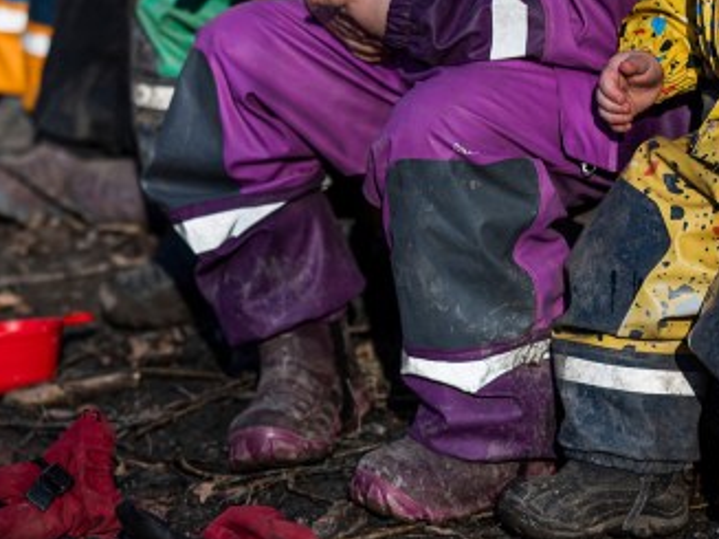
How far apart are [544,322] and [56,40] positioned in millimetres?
2224

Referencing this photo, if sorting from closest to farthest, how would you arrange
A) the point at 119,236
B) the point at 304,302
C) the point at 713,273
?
the point at 713,273, the point at 304,302, the point at 119,236

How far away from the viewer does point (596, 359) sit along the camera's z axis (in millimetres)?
3561

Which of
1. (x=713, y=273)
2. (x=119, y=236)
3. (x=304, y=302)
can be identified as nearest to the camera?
(x=713, y=273)

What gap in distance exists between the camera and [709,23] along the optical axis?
139 inches

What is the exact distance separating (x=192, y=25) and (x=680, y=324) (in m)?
1.70

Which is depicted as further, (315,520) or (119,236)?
(119,236)

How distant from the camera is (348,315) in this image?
4544 mm

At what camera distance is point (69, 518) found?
3520 millimetres

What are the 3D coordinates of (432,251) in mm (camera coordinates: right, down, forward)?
(141, -35, 3618)

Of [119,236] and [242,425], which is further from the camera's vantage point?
[119,236]

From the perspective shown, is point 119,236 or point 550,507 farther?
point 119,236

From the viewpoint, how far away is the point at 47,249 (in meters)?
5.30

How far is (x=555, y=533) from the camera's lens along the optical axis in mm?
3551

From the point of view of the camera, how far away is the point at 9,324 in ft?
14.6

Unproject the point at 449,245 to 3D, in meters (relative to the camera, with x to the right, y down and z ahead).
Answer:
(0.18, -0.05, 3.62)

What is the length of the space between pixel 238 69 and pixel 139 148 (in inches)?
37.4

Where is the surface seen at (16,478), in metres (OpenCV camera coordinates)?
(-0.68, 0.42, 3.64)

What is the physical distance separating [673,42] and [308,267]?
97 cm

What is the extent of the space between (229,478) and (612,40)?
1.21 meters

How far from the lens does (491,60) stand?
3.70 metres

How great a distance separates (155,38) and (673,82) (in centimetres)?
155

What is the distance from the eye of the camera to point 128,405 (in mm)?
4356
